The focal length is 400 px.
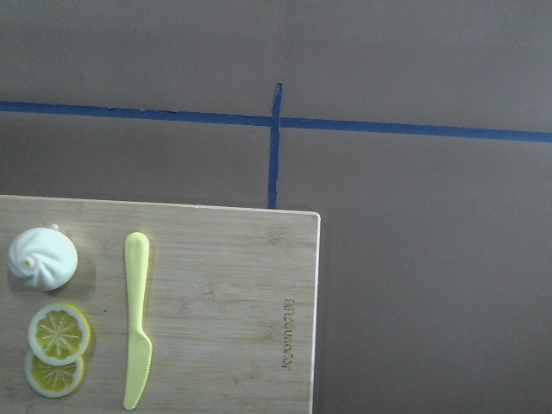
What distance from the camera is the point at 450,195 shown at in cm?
40.3

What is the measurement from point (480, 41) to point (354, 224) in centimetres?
22.1

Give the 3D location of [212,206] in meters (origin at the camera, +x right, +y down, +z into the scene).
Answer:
(-0.062, -0.003, 0.390)

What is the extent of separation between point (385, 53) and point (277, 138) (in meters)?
0.14

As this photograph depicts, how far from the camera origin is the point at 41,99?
40.0 centimetres

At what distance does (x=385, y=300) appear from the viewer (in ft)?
1.33

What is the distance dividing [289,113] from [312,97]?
0.093 feet

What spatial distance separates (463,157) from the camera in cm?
40.2

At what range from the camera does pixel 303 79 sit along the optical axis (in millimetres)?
399

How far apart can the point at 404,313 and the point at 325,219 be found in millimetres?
125

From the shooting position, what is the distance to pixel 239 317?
391 millimetres

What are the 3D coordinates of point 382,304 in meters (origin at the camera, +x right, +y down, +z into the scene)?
(0.107, 0.096, 0.406)

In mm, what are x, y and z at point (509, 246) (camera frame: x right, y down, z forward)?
(235, 37, 405)

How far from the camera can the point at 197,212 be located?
38.8cm

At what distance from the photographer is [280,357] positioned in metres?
0.39

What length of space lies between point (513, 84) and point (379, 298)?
9.99 inches

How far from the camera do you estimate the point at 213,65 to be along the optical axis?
399 mm

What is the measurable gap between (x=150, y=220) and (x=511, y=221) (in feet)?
1.18
